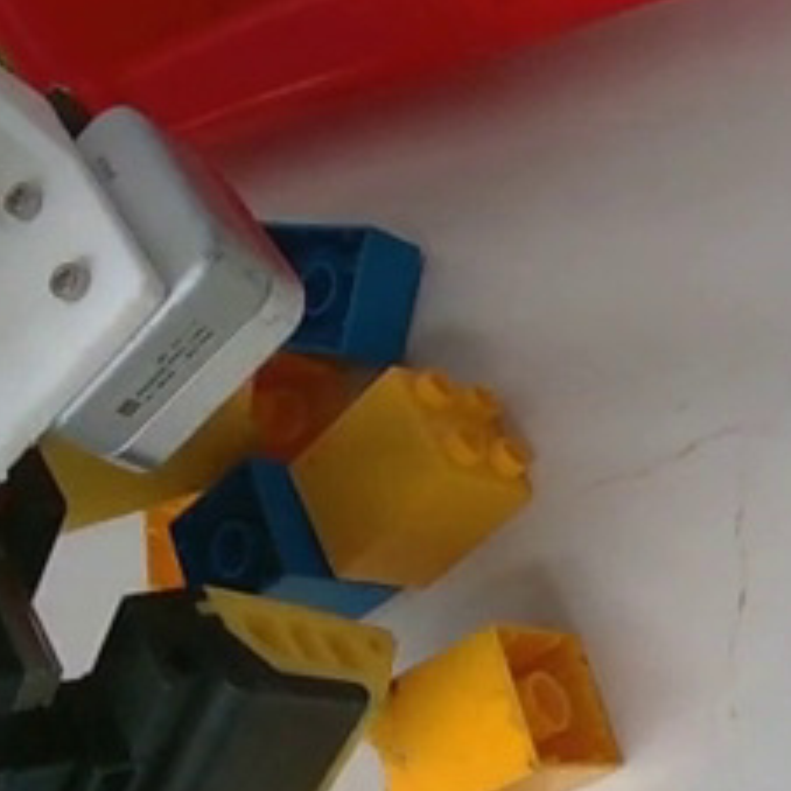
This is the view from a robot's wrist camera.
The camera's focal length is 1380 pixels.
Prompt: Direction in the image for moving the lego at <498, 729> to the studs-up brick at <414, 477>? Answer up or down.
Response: up

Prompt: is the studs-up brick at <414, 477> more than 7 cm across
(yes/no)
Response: no

